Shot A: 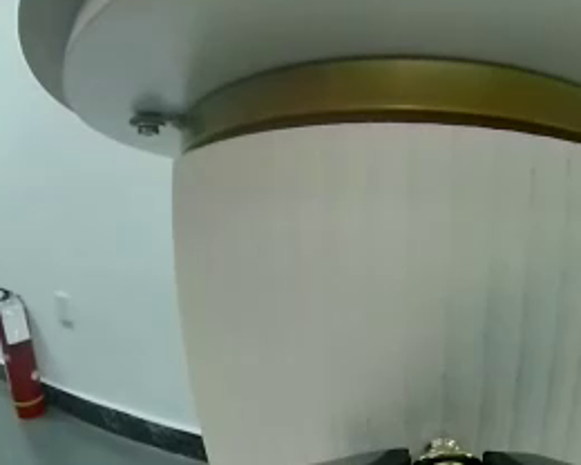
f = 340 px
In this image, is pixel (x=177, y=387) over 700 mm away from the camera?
yes

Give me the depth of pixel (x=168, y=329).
about 922 mm

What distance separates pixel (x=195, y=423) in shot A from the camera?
about 919 mm

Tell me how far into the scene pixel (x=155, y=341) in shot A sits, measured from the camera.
about 950 mm

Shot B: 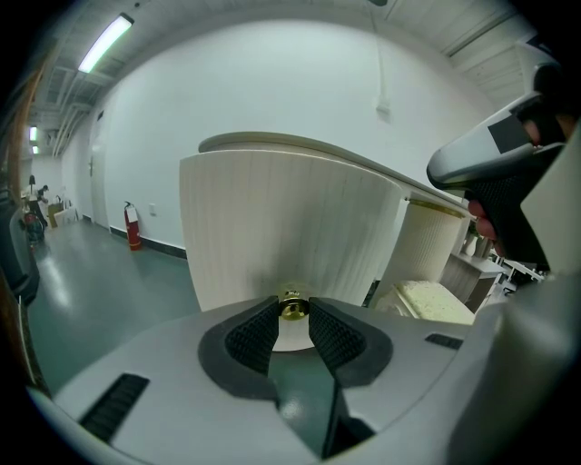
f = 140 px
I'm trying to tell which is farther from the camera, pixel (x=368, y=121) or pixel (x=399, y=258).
pixel (x=368, y=121)

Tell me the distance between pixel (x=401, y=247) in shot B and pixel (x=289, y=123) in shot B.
about 912 mm

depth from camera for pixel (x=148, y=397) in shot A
about 995 mm

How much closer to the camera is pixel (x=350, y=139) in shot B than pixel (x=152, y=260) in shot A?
232 mm

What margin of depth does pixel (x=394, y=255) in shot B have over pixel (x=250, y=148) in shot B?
about 398 mm

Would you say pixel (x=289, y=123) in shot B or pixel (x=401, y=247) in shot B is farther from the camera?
pixel (x=289, y=123) in shot B

